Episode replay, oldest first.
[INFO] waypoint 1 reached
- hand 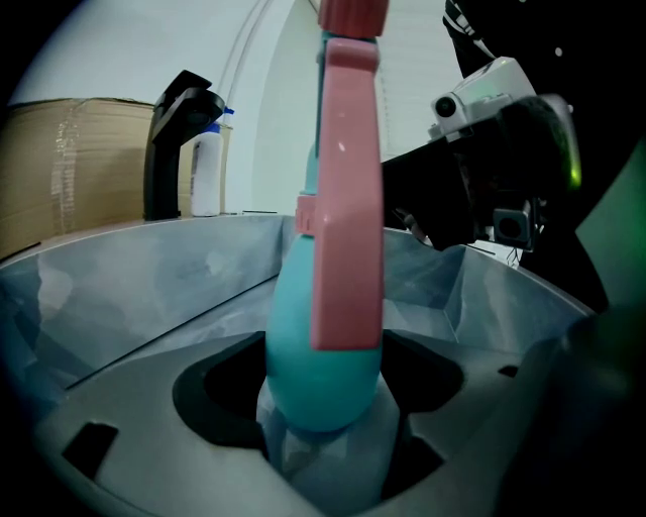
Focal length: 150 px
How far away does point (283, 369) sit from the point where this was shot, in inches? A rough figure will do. 3
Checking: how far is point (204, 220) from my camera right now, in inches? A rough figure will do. 6
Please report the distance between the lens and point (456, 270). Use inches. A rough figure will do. 8
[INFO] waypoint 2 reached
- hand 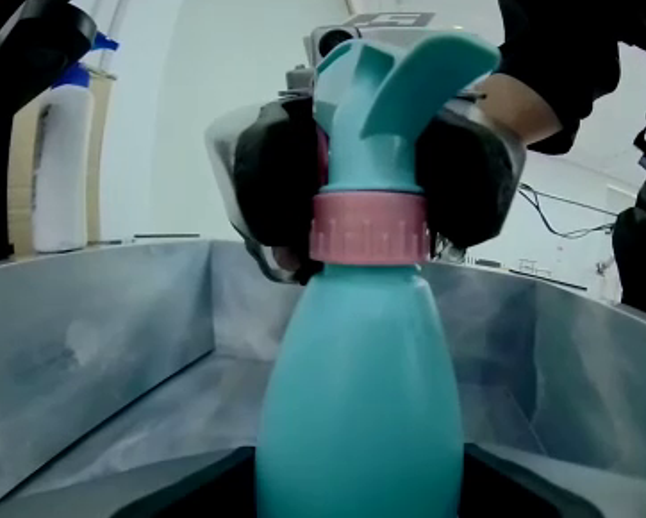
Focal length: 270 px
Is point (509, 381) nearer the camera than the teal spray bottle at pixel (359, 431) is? no
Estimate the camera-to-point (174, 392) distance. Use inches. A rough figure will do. 8
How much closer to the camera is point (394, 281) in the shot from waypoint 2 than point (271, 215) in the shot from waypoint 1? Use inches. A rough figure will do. 8
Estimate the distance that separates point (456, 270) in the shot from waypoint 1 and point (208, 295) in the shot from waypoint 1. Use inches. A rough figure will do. 15
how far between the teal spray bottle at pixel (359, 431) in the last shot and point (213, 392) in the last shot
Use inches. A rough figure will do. 9
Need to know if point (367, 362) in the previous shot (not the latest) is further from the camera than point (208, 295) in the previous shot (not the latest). no
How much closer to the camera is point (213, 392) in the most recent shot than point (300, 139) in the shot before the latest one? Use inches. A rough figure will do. 18
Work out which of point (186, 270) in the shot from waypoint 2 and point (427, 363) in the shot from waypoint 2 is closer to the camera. point (427, 363) in the shot from waypoint 2
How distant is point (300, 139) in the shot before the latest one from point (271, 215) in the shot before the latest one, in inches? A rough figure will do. 27
